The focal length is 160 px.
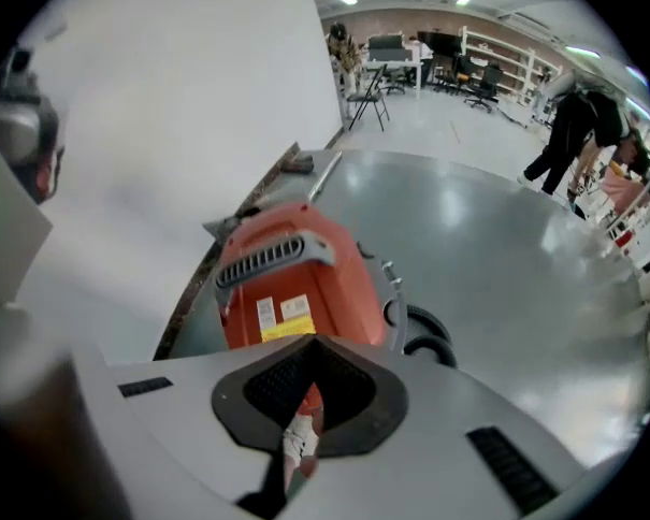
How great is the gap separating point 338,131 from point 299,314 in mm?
2285

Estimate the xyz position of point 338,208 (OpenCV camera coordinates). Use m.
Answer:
(0.071, -0.255, 0.787)

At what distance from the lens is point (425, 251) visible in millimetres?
591

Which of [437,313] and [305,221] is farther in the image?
[437,313]

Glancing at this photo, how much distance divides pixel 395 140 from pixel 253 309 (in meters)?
2.187

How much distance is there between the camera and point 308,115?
3.717ft

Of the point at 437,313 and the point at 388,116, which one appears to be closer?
the point at 437,313

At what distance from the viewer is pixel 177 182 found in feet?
1.717

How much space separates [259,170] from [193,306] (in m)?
0.921

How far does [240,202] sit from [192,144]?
16.65 inches

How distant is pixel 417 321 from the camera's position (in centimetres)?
48.8

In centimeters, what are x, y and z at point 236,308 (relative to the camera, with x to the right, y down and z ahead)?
(-10.3, 5.8, 17.2)

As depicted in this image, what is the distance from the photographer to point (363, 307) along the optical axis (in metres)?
0.155

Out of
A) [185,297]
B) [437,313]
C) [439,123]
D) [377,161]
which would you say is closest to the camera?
[437,313]

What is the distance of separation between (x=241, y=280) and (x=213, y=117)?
3.024 feet

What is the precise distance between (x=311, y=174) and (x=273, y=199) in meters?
0.795

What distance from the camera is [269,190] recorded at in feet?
3.308

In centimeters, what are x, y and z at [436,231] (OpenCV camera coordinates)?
(47.7, -11.8, 61.5)

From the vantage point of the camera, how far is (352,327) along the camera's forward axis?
14.4 centimetres

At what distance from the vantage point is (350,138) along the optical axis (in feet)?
5.614

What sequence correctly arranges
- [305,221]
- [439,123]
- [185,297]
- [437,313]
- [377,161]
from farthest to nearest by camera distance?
[439,123]
[377,161]
[185,297]
[437,313]
[305,221]

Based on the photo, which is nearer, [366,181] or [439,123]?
[366,181]

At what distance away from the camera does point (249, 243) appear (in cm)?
20.8
